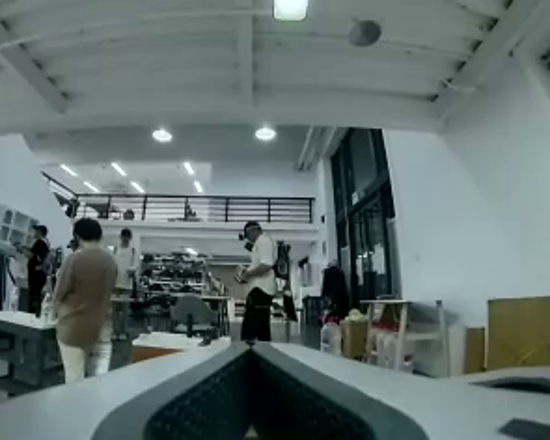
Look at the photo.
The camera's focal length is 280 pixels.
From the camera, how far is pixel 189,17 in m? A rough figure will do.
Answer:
1.6 meters.
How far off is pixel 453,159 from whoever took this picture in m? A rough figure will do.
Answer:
2.5 meters.
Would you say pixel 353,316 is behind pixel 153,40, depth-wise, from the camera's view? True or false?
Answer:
True.
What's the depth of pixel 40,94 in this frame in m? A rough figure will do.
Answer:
1.9 meters.
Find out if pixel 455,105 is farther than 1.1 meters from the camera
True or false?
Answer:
True.
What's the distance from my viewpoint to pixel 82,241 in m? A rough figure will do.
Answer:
1.8 meters.
